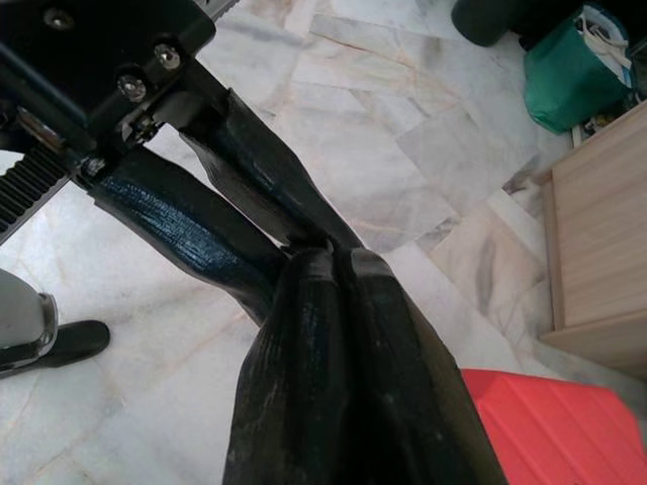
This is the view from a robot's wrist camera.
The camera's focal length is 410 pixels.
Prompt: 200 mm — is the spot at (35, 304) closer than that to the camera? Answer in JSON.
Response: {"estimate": false}

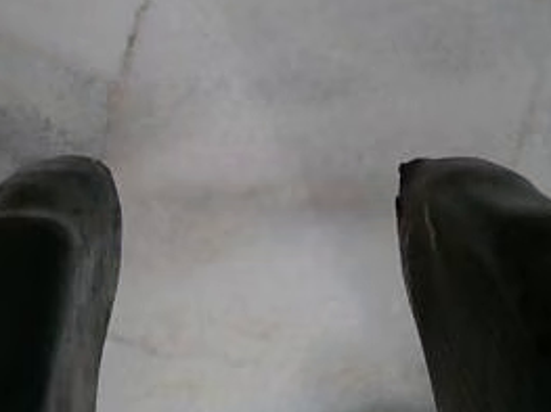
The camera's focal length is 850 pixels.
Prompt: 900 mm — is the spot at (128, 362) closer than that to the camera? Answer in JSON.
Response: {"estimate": true}

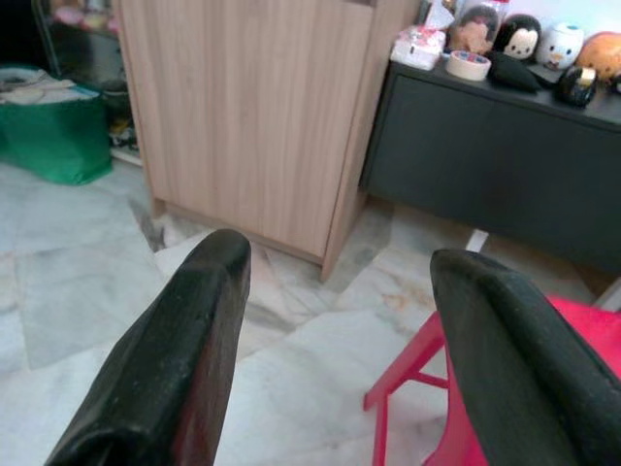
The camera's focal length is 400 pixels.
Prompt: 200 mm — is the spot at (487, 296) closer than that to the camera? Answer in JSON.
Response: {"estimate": true}

